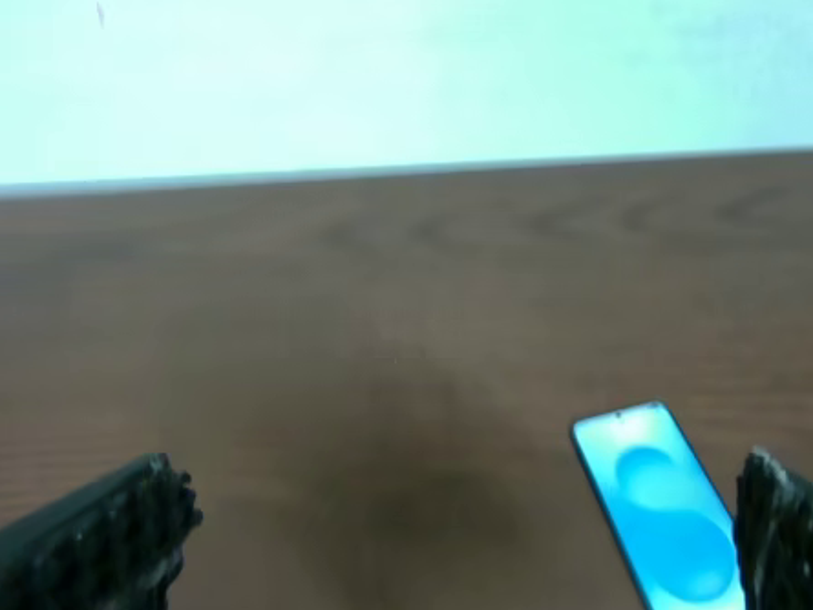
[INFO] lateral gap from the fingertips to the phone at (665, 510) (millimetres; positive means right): 124
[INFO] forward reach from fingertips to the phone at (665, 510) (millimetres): 200
